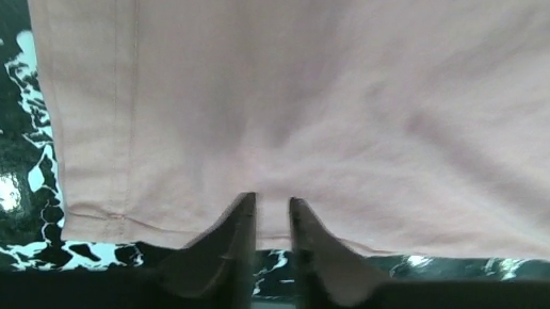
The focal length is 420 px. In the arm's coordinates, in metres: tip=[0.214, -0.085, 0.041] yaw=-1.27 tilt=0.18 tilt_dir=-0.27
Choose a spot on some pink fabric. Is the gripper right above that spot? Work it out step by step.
Pink fabric: pixel (389, 58)
Spot straight below the gripper: (267, 152)
Gap right in the picture ≈ 0.043 m
Gap up in the picture ≈ 0.042 m
Picture right, in the arm's axes = (cos(yaw), sin(yaw)) = (cos(-1.27), sin(-1.27)) = (0.296, -0.955)
Picture up, in the arm's axes = (-sin(yaw), cos(yaw)) = (0.955, 0.296)
Move = gap right * picture right + gap up * picture up = 0.043 * (0.296, -0.955) + 0.042 * (0.955, 0.296) = (0.053, -0.029) m
New position = tip + move = (0.214, -0.085) + (0.053, -0.029) = (0.267, -0.114) m
Distance to move = sqrt(0.053^2 + (-0.029)^2) = 0.060 m
Lined up (within 0.02 m)? 0.060 >= 0.02, so no
